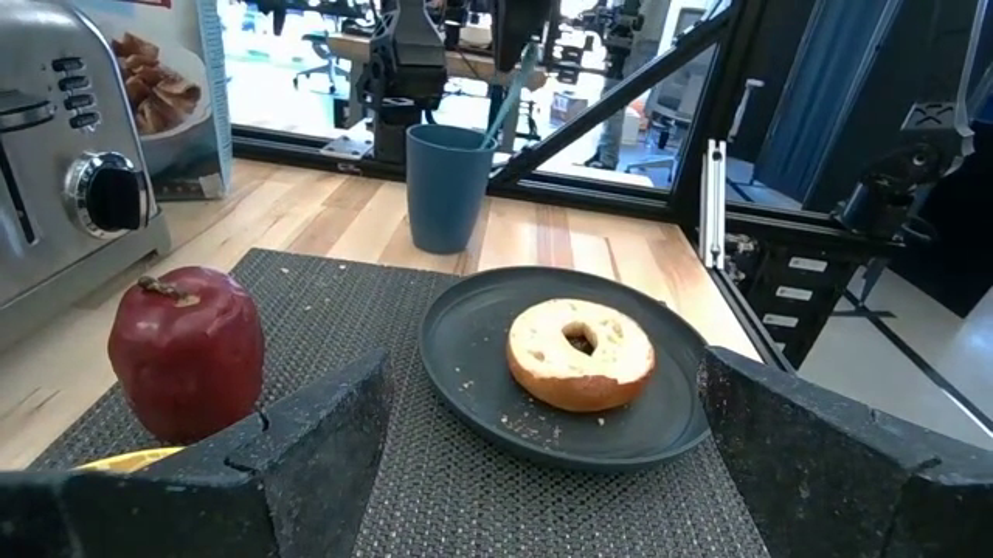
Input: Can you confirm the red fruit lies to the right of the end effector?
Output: No.
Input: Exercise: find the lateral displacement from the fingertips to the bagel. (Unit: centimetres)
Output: Right 4.8 cm.
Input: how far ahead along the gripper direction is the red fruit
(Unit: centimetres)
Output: About 9.5 cm.
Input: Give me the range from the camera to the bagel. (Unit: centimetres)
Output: About 31.6 cm.
